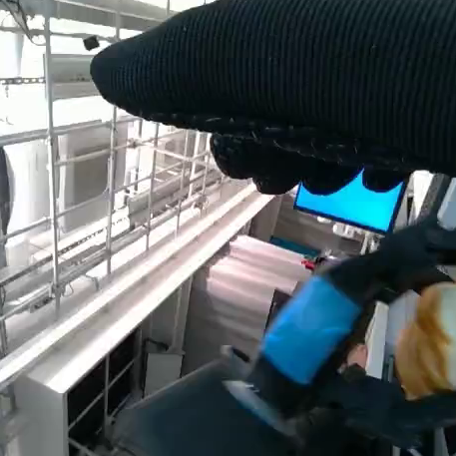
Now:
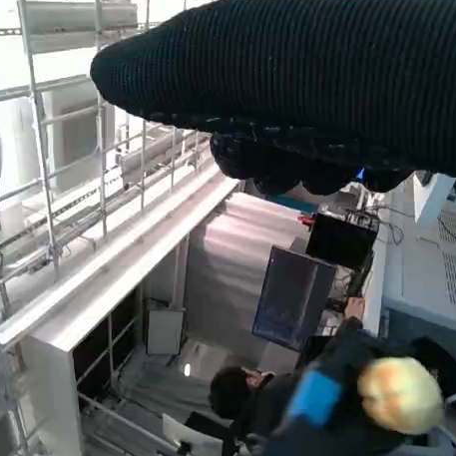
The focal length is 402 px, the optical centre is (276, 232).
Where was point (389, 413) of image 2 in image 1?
moved
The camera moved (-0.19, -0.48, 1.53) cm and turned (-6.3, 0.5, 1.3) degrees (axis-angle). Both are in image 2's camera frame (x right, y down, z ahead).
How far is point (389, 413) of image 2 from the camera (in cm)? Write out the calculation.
Same point in image 1: it moved, so can't triangulate
Depth by eye ≈ 22.0 cm
